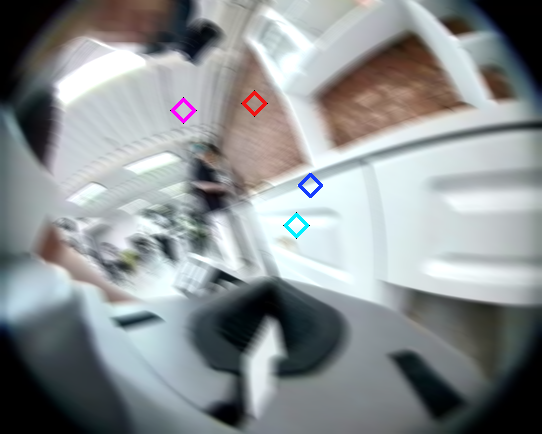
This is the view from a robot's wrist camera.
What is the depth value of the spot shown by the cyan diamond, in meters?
That's 0.25 m.

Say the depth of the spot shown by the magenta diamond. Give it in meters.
Close to 1.77 m.

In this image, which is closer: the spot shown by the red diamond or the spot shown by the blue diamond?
Closer: the spot shown by the blue diamond

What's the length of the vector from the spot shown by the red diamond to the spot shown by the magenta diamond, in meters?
Approximately 1.81 m.

